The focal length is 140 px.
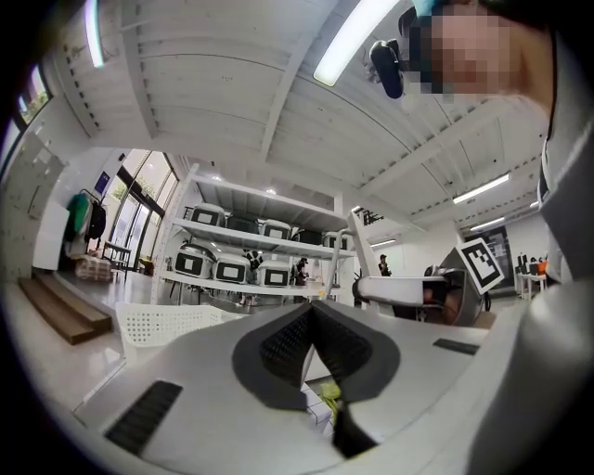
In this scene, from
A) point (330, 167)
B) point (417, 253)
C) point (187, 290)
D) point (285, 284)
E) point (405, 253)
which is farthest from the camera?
point (405, 253)

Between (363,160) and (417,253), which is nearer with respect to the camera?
(363,160)

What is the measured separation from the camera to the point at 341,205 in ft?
7.551

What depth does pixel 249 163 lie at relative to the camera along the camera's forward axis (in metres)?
1.826

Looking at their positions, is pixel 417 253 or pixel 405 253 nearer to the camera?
pixel 417 253

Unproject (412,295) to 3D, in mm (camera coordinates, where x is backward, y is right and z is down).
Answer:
(-125, 121, 67)

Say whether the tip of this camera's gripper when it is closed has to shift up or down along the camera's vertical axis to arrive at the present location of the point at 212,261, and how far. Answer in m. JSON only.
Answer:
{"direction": "down", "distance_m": 0.162}

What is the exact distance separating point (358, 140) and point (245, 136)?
59.98 inches

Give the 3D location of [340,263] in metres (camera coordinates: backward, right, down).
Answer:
(-1.991, 0.541, 0.410)

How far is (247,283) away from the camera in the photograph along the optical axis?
1.133 m

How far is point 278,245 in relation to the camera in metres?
1.245

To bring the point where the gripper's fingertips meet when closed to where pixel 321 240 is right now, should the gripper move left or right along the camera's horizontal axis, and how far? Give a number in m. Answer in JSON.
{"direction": "right", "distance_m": 0.194}

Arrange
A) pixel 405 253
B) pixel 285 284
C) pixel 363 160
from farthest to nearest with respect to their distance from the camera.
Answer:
pixel 405 253, pixel 363 160, pixel 285 284

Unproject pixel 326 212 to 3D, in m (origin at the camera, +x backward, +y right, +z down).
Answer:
(-1.525, 0.255, -0.246)

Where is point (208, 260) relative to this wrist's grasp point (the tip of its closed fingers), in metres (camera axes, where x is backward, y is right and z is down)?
(-0.874, -0.765, 0.148)

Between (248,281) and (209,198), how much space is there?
3.291 ft

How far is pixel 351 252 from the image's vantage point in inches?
59.63

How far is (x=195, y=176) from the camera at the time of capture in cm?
99.1

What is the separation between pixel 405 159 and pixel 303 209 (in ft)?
5.758

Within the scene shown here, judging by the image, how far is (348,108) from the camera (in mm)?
1172

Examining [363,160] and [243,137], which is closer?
[243,137]

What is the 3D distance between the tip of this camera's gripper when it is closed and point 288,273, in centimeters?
122.1

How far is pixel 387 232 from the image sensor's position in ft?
16.221

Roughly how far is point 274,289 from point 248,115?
192.4cm

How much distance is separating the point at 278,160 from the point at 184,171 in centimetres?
455.1

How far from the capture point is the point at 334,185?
2.366m

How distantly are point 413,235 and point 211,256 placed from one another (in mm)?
6104
